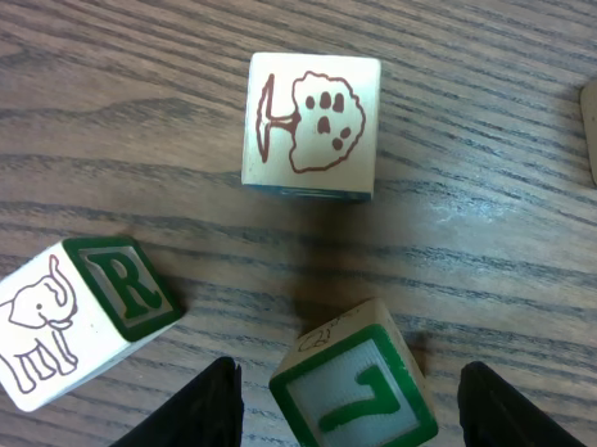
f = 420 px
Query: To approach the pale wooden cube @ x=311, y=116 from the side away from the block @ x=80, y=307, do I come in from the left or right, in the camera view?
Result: right
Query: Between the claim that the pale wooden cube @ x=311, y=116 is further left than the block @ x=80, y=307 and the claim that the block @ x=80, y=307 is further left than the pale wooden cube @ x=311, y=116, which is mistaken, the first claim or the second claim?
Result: the first claim
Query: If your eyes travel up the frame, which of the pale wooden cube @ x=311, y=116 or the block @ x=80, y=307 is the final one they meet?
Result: the pale wooden cube
